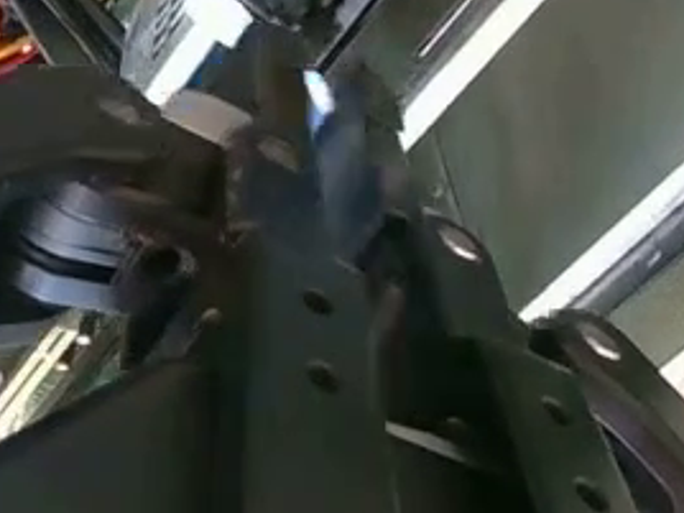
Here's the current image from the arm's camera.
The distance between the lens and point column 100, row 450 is 3.0 inches.
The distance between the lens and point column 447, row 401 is 4.1 inches.
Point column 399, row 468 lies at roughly 3.5 inches from the camera.
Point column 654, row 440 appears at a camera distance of 4.4 inches.
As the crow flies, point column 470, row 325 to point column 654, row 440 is 0.9 inches.
